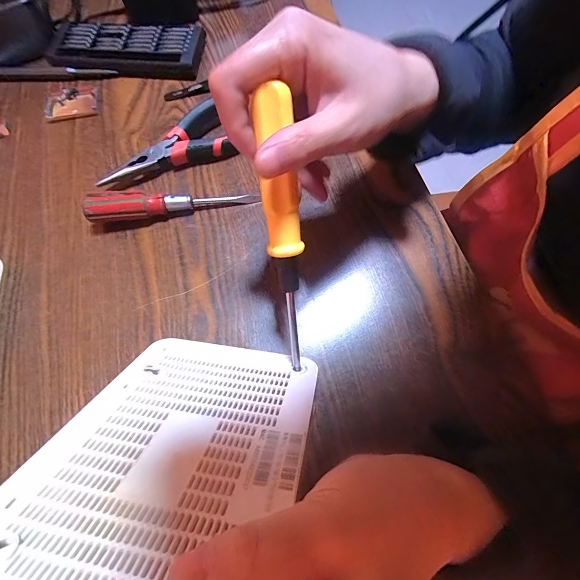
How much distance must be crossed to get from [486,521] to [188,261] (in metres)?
0.239

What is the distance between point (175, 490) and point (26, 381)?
17.1cm

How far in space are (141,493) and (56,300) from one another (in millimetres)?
188

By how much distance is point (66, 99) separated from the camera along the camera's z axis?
0.331 meters

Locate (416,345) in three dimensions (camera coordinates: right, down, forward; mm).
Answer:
(91, 40, 238)

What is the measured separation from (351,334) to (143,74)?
337 millimetres

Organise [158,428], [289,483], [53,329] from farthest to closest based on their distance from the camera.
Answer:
[53,329] > [158,428] > [289,483]

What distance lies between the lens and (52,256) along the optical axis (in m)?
0.271

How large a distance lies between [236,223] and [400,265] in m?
0.140

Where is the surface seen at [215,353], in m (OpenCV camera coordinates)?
(-0.051, 0.044, 0.227)

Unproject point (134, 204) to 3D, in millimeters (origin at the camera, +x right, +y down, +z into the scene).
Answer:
(-124, -68, 263)

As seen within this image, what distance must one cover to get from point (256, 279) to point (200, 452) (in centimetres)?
13.8

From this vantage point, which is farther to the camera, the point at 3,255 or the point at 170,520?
the point at 3,255

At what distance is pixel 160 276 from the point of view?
0.863 ft

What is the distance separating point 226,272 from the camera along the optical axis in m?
0.263

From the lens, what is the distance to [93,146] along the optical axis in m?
0.313

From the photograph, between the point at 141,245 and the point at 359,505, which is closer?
the point at 359,505

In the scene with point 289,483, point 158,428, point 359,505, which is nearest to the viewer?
point 359,505

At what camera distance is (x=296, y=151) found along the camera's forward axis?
5.69 inches

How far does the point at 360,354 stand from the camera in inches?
9.33

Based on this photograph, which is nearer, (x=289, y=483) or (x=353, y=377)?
(x=289, y=483)

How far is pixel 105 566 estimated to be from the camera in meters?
0.110

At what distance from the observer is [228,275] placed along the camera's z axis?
0.862 ft
